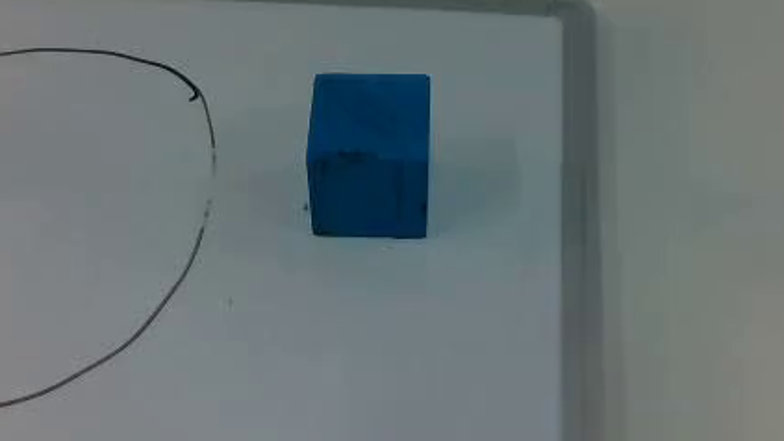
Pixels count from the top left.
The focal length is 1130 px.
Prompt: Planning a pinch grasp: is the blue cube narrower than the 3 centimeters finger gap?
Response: No

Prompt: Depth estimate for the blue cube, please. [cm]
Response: Around 43.8 centimeters.

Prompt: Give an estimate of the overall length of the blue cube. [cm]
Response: Around 6.7 centimeters long.

